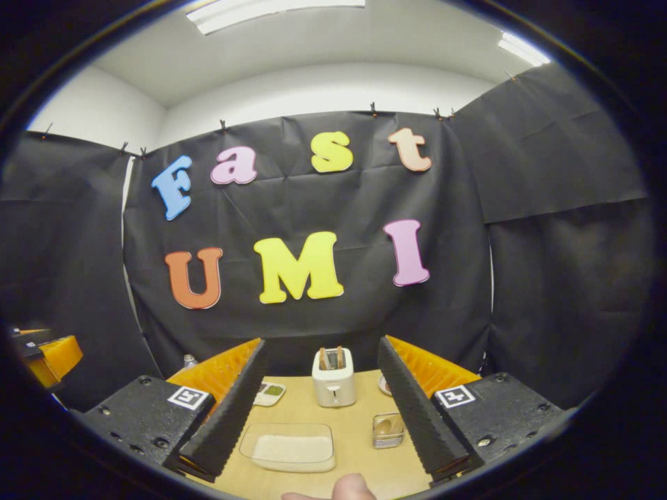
Between the white toaster at <334, 378> and pixel <206, 269>, the one more in the foreground is the white toaster at <334, 378>.
Between pixel <480, 134> and pixel <349, 96>, the one more in the foreground is pixel <480, 134>.
Between pixel <353, 419> and pixel <377, 348>, the one more in the foreground is pixel <353, 419>.
From the lens, pixel <166, 373> is about 75.0 cm away.
From the viewpoint of this photo, pixel <275, 139> is 95.5 cm away.
Pixel <377, 348> lies at a distance from the white toaster at <334, 378> of about 37.9 cm.
The straight-line distance between pixel <206, 269> and pixel <353, 419> is 87.5 cm.
The actual distance between pixel <166, 373> and pixel <480, 134> is close to 223.7 cm.
